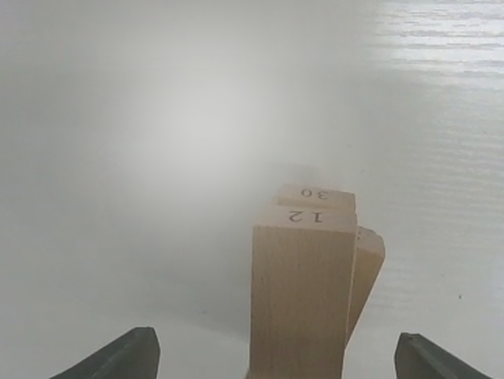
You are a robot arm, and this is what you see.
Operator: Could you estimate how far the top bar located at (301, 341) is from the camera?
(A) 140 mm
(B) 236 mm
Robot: (A)
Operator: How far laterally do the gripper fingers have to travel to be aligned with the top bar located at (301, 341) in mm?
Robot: 8 mm right
